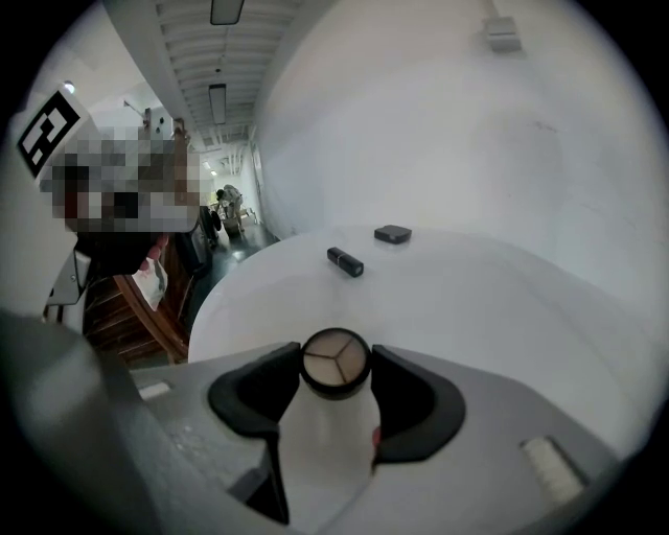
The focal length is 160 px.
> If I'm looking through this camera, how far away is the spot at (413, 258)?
260 mm.
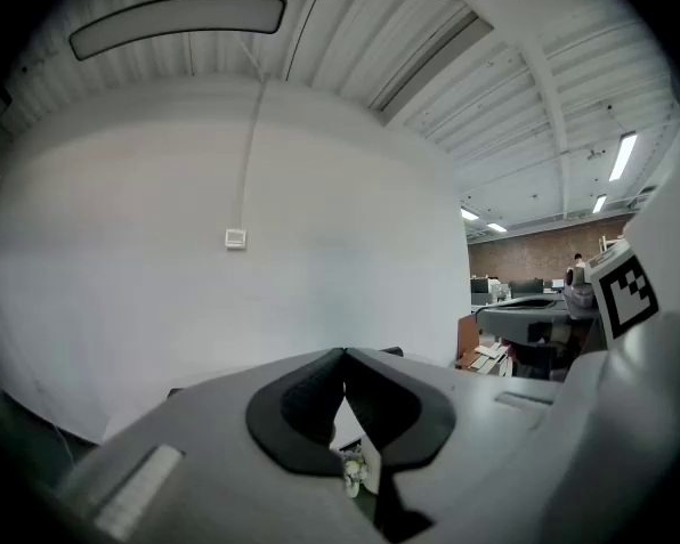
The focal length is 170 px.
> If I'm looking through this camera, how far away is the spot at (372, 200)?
1023 mm.
